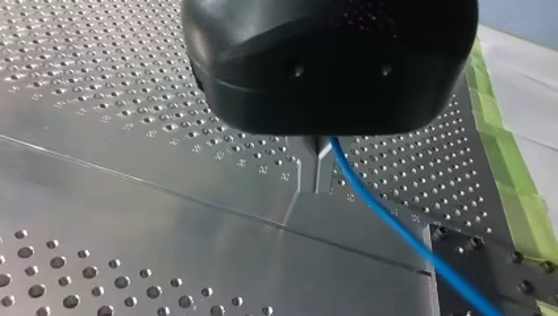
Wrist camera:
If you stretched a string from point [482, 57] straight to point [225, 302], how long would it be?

approximately 62.9 centimetres

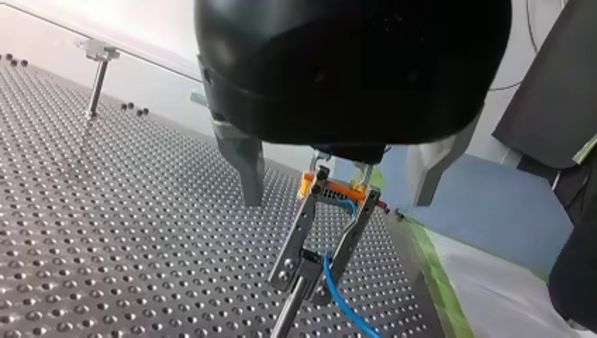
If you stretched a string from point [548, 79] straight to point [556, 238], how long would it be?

approximately 53.5 centimetres

